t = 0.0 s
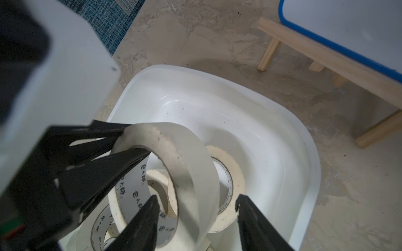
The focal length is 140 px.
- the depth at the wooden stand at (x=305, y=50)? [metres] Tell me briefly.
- Looks like 0.177 meters.
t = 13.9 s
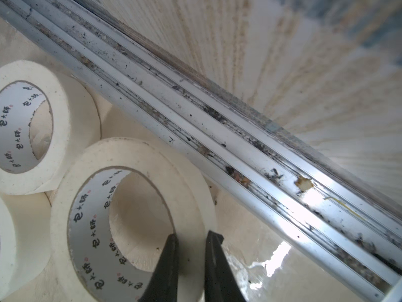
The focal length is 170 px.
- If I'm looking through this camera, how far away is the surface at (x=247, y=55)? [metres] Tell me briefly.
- Roughly 0.092 meters.
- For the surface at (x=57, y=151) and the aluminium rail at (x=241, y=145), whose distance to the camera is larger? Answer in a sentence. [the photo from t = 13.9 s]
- The aluminium rail at (x=241, y=145), it's more distant.
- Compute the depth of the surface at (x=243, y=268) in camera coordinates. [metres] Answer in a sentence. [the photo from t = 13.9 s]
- It's roughly 0.148 meters from the lens.
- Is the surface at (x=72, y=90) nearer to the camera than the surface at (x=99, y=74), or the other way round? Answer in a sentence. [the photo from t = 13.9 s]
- It looks like the surface at (x=72, y=90) is nearer.
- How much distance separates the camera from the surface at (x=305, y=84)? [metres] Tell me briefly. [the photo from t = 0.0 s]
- Approximately 0.242 meters.
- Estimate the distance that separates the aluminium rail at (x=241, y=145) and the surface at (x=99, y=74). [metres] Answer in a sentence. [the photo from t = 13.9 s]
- I get 0.192 meters.
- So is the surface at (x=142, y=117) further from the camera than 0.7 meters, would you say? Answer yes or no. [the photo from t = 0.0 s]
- No.
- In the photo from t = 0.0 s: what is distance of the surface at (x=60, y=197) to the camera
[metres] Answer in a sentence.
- Its depth is about 0.070 meters.
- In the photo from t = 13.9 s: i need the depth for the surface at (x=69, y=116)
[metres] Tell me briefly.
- Maybe 0.142 meters.
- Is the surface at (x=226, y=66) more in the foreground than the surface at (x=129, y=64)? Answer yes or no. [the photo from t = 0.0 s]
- Yes.
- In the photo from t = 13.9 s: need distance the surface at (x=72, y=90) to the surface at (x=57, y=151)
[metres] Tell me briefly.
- Best guess: 0.056 meters.
